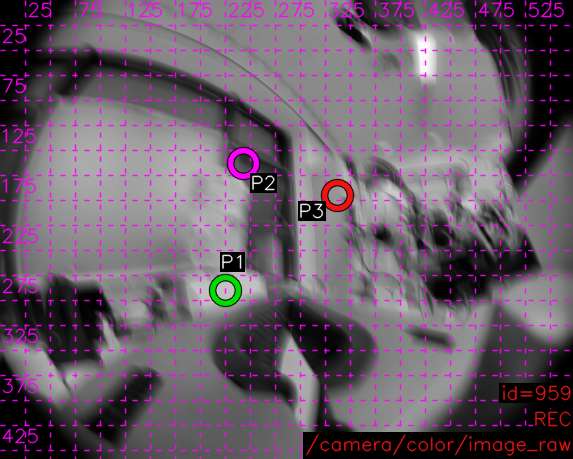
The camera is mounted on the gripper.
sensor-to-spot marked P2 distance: 144 centimetres
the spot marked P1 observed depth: 50 centimetres
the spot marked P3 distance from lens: 154 centimetres
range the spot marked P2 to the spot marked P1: 139 centimetres
